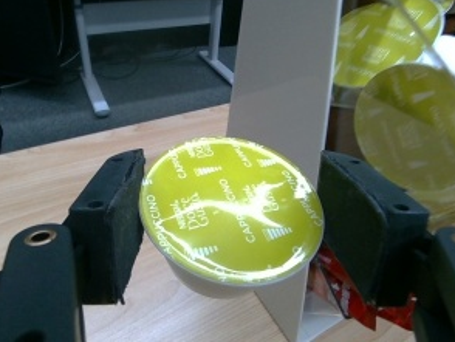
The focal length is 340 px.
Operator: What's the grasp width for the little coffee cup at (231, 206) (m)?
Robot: About 0.048m
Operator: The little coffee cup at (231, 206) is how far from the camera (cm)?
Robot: About 8.9cm
